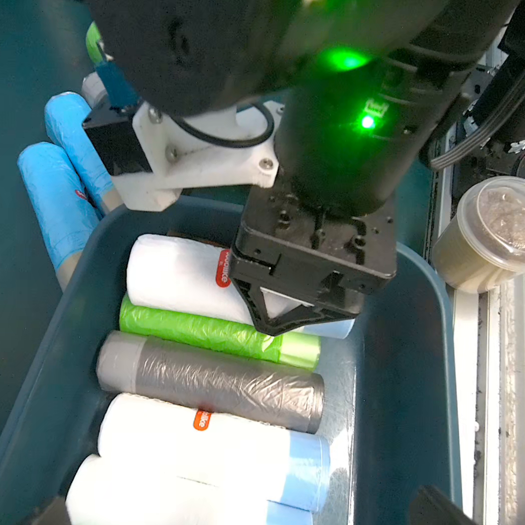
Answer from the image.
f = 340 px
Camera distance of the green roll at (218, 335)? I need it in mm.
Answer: 243
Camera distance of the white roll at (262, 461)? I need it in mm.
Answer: 207
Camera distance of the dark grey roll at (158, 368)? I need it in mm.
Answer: 230
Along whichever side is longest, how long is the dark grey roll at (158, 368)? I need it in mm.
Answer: 154
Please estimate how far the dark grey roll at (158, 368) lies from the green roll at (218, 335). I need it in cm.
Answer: 4.7
